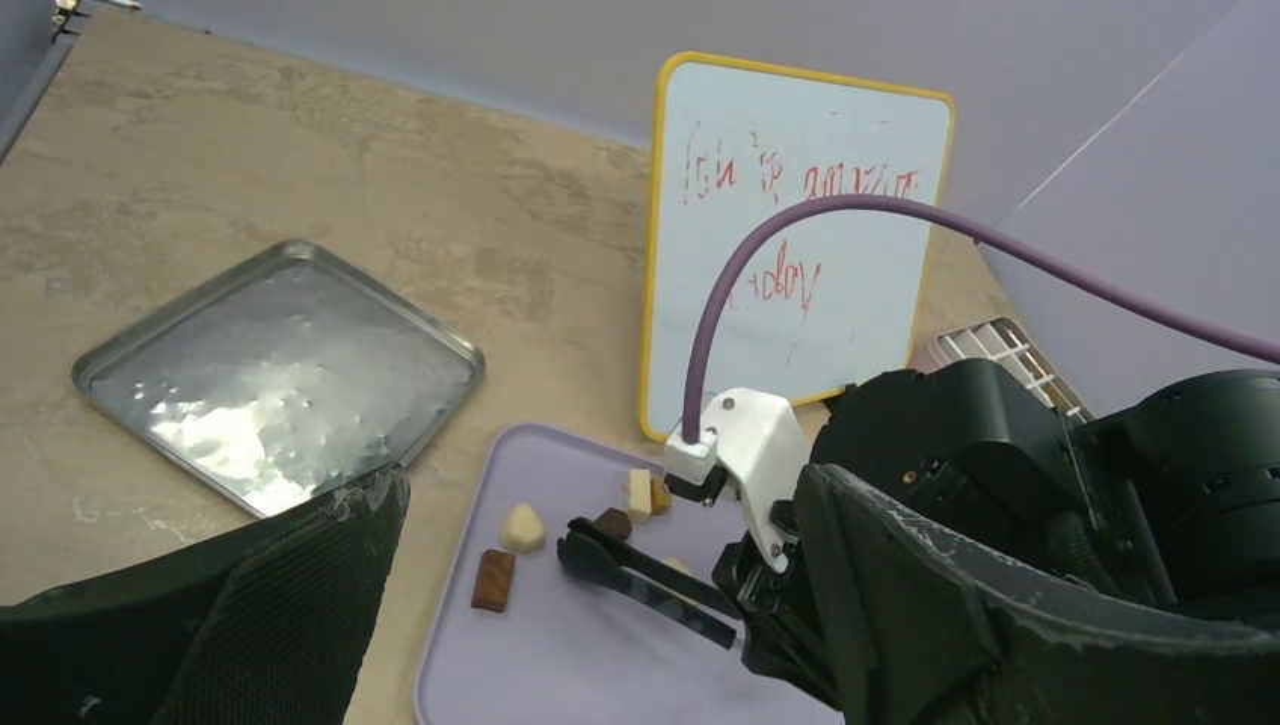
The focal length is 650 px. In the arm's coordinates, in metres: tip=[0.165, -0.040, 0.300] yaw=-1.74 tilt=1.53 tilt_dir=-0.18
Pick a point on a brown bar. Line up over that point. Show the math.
Brown bar: pixel (492, 579)
Where the gripper would land: below the image
Gap right in the image ≈ 0.017 m
Gap up in the image ≈ 0.081 m
Image right, in the arm's axes = (cos(yaw), sin(yaw)) = (cos(-1.74), sin(-1.74)) = (-0.168, -0.986)
Image up, in the arm's axes = (-sin(yaw), cos(yaw)) = (0.986, -0.168)
Move = gap right × image right + gap up × image up = 0.017 × (-0.168, -0.986) + 0.081 × (0.986, -0.168) = (0.077, -0.030) m
Goal = tip + move = (0.165, -0.040) + (0.077, -0.030) = (0.242, -0.070) m
Distance to move = √(0.077² + (-0.030)²) = 0.083 m
Lined up before the move (within 0.02 m)? 0.083 ≥ 0.02, so no
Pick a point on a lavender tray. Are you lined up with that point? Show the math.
Lavender tray: pixel (529, 666)
Where the gripper would land: below the image
Gap right in the image ≈ 0.049 m
Gap up in the image ≈ 0.037 m
Image right, in the arm's axes = (cos(yaw), sin(yaw)) = (cos(-1.74), sin(-1.74)) = (-0.168, -0.986)
Image up, in the arm's axes = (-sin(yaw), cos(yaw)) = (0.986, -0.168)
Move = gap right × image right + gap up × image up = 0.049 × (-0.168, -0.986) + 0.037 × (0.986, -0.168) = (0.028, -0.055) m
Goal = tip + move = (0.165, -0.040) + (0.028, -0.055) = (0.193, -0.095) m
Distance to move = √(0.028² + (-0.055)²) = 0.062 m
Lined up (within 0.02 m)? 0.062 ≥ 0.02, so no
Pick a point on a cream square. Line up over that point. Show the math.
Cream square: pixel (640, 493)
Where the gripper would land: below the image
Gap right in the image ≈ 0.113 m
Gap up in the image ≈ 0.158 m
Image right, in the arm's axes = (cos(yaw), sin(yaw)) = (cos(-1.74), sin(-1.74)) = (-0.168, -0.986)
Image up, in the arm's axes = (-sin(yaw), cos(yaw)) = (0.986, -0.168)
Move = gap right × image right + gap up × image up = 0.113 × (-0.168, -0.986) + 0.158 × (0.986, -0.168) = (0.137, -0.138) m
Goal = tip + move = (0.165, -0.040) + (0.137, -0.138) = (0.302, -0.178) m
Distance to move = √(0.137² + (-0.138)²) = 0.194 m
Lined up before the move (within 0.02 m)? 0.194 ≥ 0.02, so no
